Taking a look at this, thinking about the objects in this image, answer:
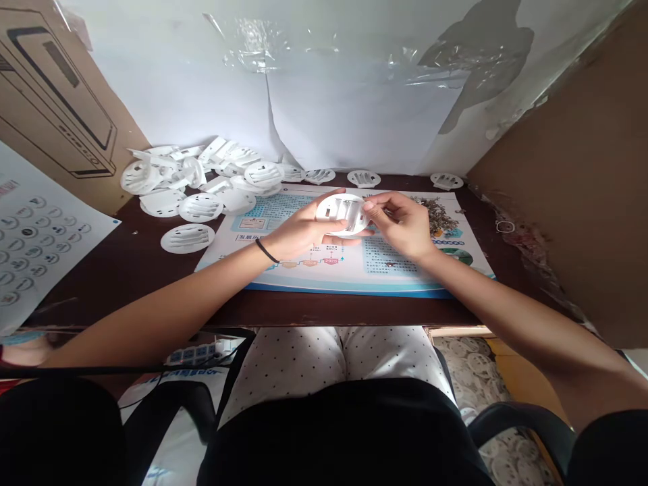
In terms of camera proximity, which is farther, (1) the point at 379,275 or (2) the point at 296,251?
(1) the point at 379,275

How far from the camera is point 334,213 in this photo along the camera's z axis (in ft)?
0.925

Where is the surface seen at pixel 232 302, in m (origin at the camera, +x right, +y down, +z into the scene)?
(-0.131, 0.113, 0.317)

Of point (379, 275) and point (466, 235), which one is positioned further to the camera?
point (466, 235)

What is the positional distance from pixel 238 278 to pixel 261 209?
0.187 metres

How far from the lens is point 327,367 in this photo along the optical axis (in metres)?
0.389

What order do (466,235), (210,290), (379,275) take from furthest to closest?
(466,235) → (379,275) → (210,290)

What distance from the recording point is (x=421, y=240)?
0.251m

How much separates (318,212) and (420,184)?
310 millimetres

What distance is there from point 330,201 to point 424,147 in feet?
0.964

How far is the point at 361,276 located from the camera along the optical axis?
0.298 meters

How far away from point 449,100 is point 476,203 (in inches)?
9.40

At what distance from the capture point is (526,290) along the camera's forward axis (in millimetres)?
292

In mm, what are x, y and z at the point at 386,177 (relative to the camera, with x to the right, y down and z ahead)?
(139, -191, 473)

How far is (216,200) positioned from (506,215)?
1.714ft

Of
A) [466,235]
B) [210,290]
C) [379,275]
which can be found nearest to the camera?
[210,290]

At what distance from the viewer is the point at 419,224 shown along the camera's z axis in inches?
9.72

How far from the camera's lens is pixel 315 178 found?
43.6 cm

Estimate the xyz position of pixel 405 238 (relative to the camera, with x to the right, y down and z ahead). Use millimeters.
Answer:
(96, -7, 249)

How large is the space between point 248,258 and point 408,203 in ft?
0.653

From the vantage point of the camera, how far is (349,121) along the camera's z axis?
1.235 ft

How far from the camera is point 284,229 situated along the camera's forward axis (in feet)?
0.827

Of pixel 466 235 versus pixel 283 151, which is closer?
pixel 466 235
